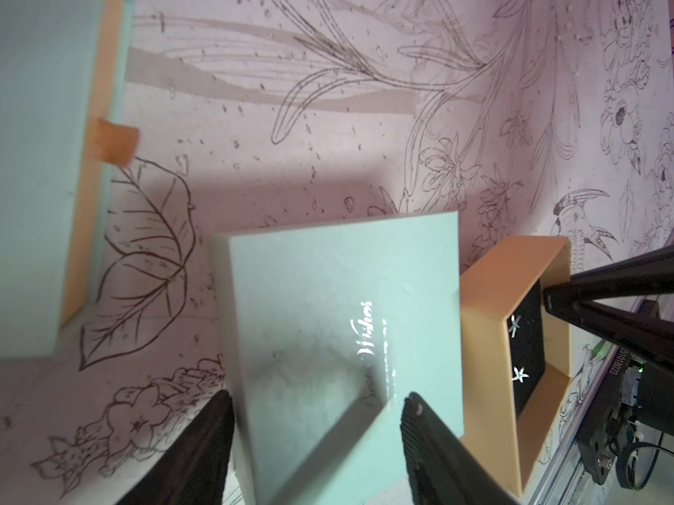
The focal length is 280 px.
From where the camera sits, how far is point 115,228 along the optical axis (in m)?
0.087

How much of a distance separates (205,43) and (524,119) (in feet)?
0.683

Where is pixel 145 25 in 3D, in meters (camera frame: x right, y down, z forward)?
(-0.062, -0.069, 0.087)

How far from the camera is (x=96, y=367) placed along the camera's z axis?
8.7 cm

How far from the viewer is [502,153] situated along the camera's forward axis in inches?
7.67

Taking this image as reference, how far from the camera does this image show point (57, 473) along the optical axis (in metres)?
0.084

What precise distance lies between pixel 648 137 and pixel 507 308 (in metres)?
0.378

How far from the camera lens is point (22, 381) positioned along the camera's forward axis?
0.078m

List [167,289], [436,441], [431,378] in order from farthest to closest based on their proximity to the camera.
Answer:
1. [431,378]
2. [167,289]
3. [436,441]

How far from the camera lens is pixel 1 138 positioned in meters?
0.049

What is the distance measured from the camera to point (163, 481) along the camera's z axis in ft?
0.194

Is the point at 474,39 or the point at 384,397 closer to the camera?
the point at 384,397

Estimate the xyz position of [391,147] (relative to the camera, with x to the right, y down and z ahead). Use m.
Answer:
(0.027, -0.050, 0.145)

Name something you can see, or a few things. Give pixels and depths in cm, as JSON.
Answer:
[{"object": "pulled-out tan drawer", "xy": [484, 350], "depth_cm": 12.8}]

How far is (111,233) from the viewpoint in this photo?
87 mm

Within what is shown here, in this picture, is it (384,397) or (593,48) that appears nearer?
(384,397)

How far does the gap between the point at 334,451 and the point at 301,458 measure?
0.040 feet

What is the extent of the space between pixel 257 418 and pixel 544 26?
0.291 m
